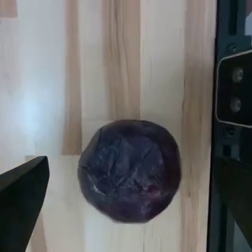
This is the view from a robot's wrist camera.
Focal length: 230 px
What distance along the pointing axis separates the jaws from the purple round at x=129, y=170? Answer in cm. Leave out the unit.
0.8

